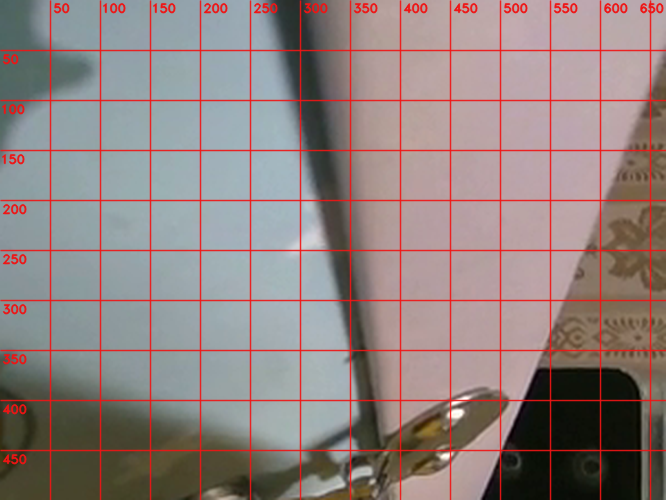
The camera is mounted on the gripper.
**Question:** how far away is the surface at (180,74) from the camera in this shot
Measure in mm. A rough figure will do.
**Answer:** Roughly 38 millimeters.

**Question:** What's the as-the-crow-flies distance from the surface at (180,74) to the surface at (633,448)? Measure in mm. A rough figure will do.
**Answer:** Roughly 159 millimeters.

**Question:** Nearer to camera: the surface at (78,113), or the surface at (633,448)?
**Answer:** The surface at (78,113).

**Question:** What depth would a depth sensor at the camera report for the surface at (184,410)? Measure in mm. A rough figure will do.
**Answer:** Roughly 62 millimeters.

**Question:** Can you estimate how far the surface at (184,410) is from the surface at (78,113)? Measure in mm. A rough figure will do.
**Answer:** Roughly 30 millimeters.

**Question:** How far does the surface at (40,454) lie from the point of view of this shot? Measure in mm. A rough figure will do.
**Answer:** Roughly 58 millimeters.

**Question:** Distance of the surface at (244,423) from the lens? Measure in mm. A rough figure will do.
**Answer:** Roughly 67 millimeters.

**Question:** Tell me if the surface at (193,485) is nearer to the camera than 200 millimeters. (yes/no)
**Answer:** Yes.

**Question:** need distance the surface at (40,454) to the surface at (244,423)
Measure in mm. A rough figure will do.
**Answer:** Roughly 16 millimeters.

